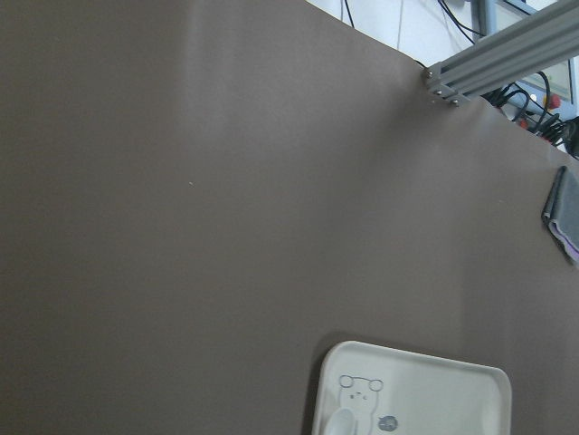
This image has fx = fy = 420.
Estimate the distance from the camera to the spot at (x=307, y=83). I need it in centimeters. Answer: 45.5 cm.
What's the z-distance of the spot at (x=185, y=19) from the camera? I need it in centimeters. Answer: 39.1 cm.
Which of the two, the spot at (x=420, y=171) or the spot at (x=64, y=282), is further from the camera? Answer: The spot at (x=420, y=171).
Between the spot at (x=416, y=275) and the spot at (x=307, y=83), what's the distance? I need it in centimeters. Answer: 25.7 cm.
I'd like the distance from the camera to the spot at (x=416, y=275). I need it in centimeters. Answer: 50.7 cm.
how far away is the spot at (x=487, y=139) from the spot at (x=185, y=19)
I need it in centimeters. Answer: 44.7 cm.
